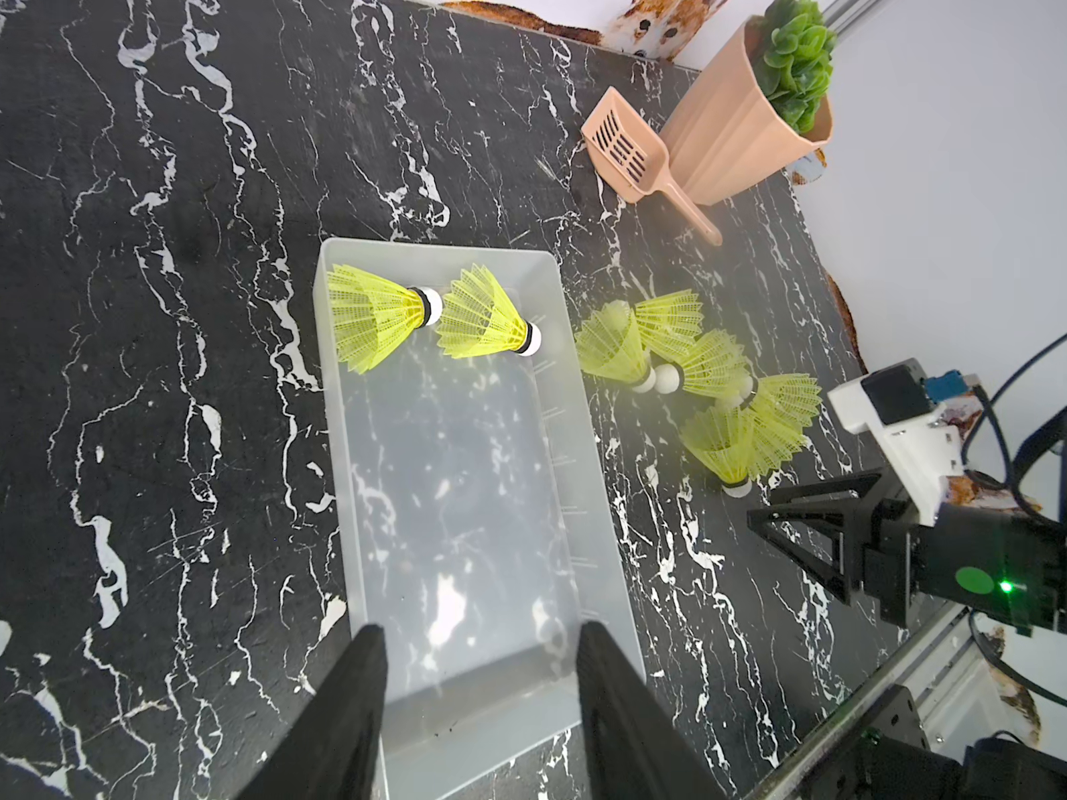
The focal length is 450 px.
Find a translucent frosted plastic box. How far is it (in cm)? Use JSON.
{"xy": [474, 514], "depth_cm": 32.2}
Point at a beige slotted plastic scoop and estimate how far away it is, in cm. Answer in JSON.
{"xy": [626, 149], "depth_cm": 49.8}
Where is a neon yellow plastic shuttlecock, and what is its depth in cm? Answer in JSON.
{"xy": [671, 316], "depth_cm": 40.1}
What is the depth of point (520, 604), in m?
0.322
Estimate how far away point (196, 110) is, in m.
0.305
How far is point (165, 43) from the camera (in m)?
0.307
